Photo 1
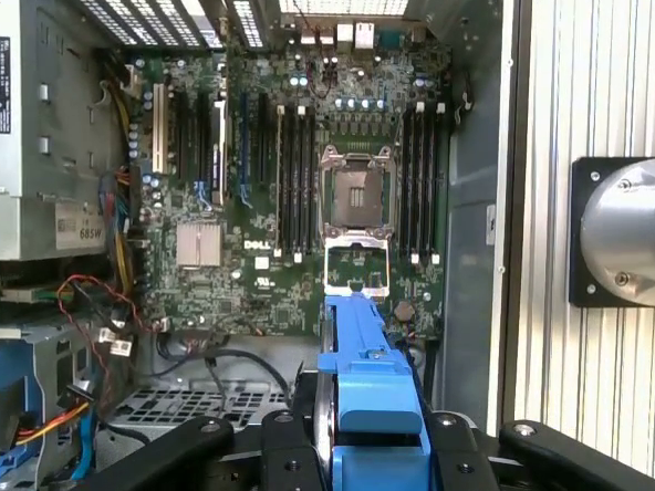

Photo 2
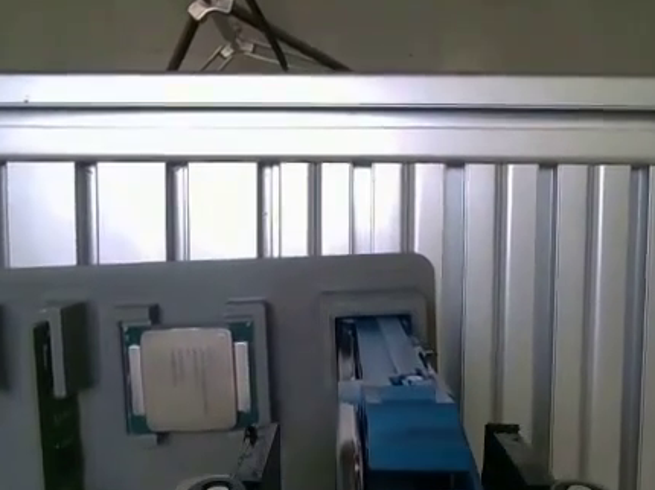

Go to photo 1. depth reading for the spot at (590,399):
48.1 centimeters
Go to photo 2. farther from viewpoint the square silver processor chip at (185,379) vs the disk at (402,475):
the square silver processor chip
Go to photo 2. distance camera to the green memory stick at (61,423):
23.7 centimeters
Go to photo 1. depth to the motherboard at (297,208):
44.4 centimeters
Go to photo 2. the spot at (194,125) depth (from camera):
25.7 centimeters
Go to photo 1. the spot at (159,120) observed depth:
43.3 centimeters
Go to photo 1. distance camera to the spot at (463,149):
42.7 centimeters
